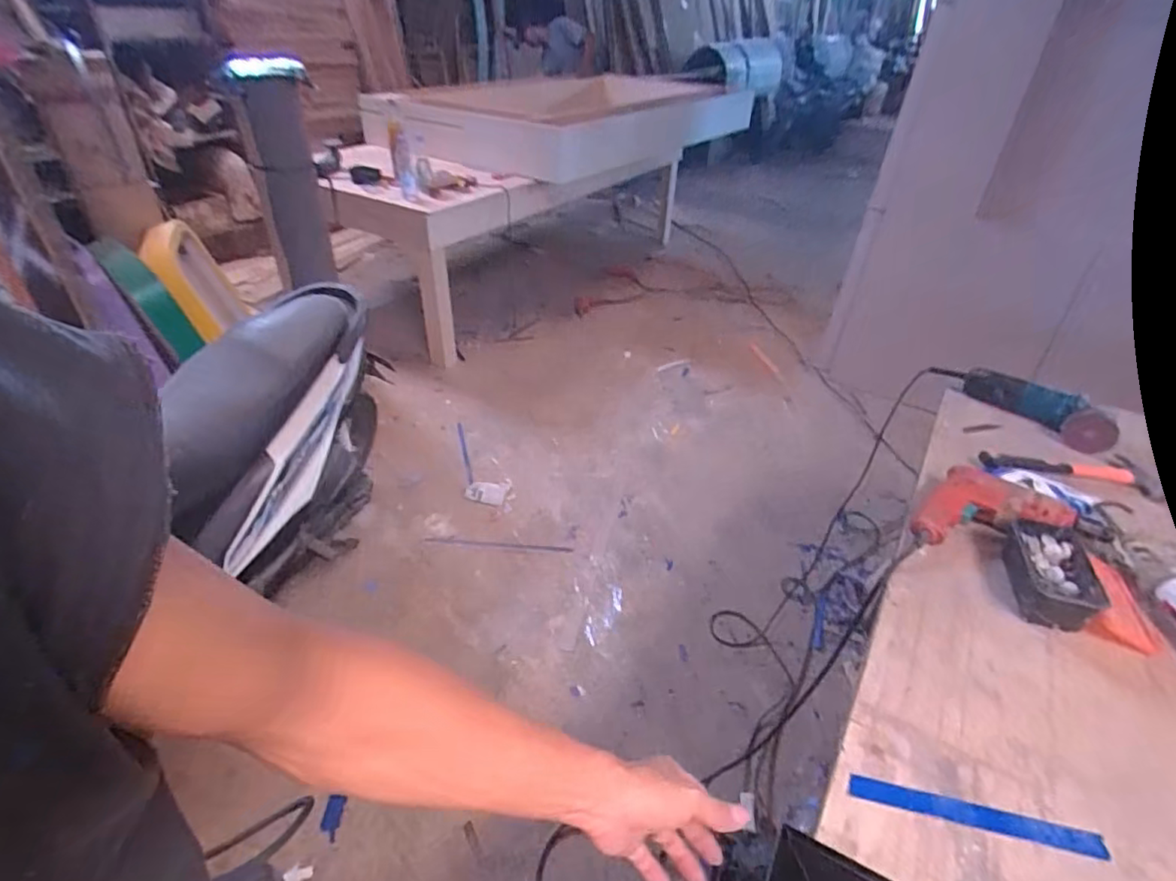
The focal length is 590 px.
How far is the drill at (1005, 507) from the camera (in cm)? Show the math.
Endpoints: (911, 531), (1076, 511)
True span ≈ 24.1 cm
Apparent span = sqrt((1076 - 911)^2 + (531 - 511)^2) = 166 px
Depth = focal length * true span / apparent span = 590 * 24.1 / 166 = 85.7 cm
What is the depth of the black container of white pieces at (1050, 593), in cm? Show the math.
Endpoints: (1055, 528), (1055, 628)
True span ≈ 13.0 cm
Apparent span = 628 - 528 = 100 px
Depth = focal length * true span / apparent span = 590 * 13.0 / 100 = 76.7 cm
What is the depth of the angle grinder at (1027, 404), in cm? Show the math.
Endpoints: (970, 370), (1117, 442)
True span ≈ 29.4 cm
Apparent span = sqrt((1117 - 970)^2 + (442 - 370)^2) = 164 px
Depth = focal length * true span / apparent span = 590 * 29.4 / 164 = 105.8 cm
